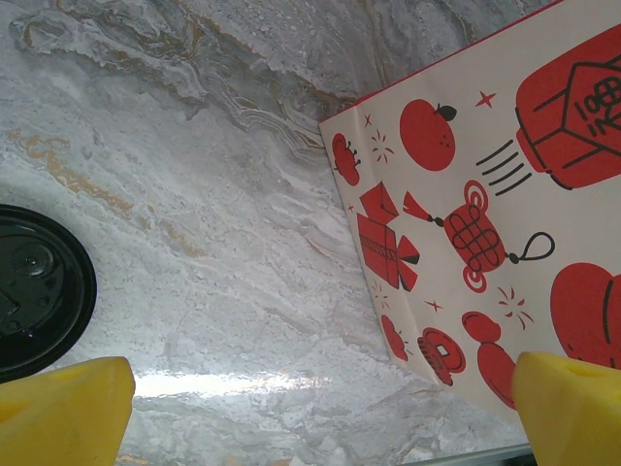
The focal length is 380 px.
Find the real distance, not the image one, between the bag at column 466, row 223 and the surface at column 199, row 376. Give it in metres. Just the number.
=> 0.196
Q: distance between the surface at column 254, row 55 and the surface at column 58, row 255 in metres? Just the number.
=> 0.178
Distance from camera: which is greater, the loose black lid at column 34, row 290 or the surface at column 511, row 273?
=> loose black lid at column 34, row 290
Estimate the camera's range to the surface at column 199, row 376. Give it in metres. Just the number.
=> 0.256
